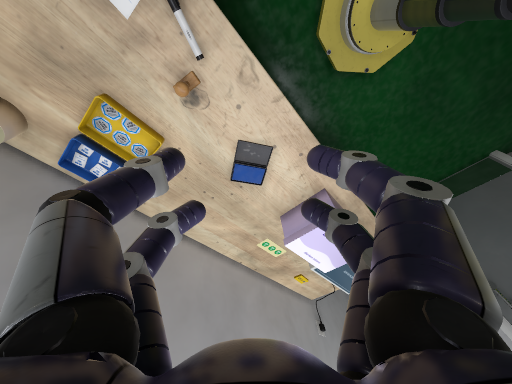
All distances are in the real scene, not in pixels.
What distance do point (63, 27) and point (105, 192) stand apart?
54.1cm

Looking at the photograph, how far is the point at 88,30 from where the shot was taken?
404 millimetres

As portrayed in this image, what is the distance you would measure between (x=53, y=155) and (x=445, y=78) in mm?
2101

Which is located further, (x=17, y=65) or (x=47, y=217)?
(x=17, y=65)

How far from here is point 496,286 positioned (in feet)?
4.22

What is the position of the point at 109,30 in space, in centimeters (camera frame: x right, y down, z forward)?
(-30.6, -33.7, 40.5)

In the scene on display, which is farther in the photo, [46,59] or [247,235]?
[247,235]

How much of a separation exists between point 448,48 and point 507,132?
103.1 centimetres

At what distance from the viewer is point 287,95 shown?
130.4cm

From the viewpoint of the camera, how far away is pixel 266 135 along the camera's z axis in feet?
1.88

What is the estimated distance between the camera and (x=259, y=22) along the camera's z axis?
1.06m

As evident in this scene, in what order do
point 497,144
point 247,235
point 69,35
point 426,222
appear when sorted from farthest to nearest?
point 497,144 → point 247,235 → point 69,35 → point 426,222

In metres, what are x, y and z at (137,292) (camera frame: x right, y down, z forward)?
(-0.071, 0.060, 0.117)

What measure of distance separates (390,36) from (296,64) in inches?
19.15

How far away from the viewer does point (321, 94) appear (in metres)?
1.31

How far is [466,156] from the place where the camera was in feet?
5.60

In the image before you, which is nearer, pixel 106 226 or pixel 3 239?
pixel 106 226

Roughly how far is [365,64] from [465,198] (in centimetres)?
147.3

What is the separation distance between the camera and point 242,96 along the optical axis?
501 millimetres

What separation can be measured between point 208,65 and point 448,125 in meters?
1.94

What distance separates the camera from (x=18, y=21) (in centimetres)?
38.9

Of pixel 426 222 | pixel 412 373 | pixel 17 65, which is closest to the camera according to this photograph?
pixel 412 373

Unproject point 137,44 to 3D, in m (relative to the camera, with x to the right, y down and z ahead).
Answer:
(-0.258, -0.321, 0.423)
